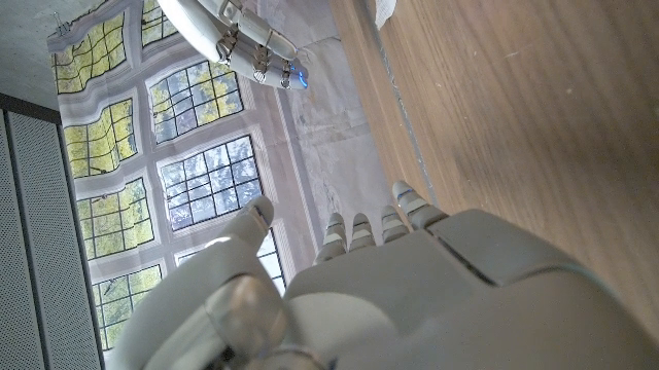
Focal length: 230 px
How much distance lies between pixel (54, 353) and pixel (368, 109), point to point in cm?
157.4

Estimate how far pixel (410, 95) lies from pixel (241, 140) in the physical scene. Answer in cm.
45.4

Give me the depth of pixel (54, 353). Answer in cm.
98.9

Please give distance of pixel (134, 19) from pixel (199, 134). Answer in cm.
43.5

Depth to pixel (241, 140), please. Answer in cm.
59.5

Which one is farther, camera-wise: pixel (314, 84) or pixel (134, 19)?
pixel (134, 19)

